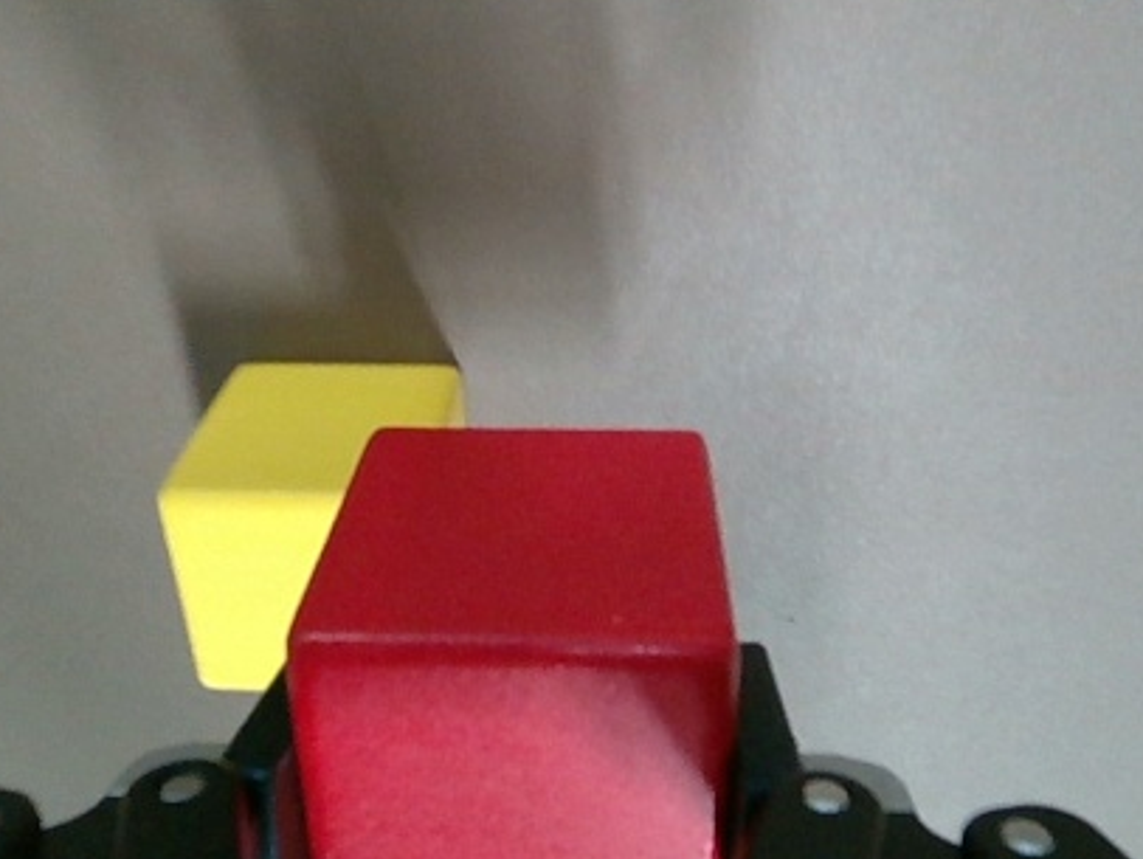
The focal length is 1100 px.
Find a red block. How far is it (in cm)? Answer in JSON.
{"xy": [513, 635], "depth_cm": 11.9}
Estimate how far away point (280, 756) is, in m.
0.128
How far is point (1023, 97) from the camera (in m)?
0.210
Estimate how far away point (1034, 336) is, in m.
0.234
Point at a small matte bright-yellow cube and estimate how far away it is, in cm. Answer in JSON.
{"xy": [249, 499], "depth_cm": 19.3}
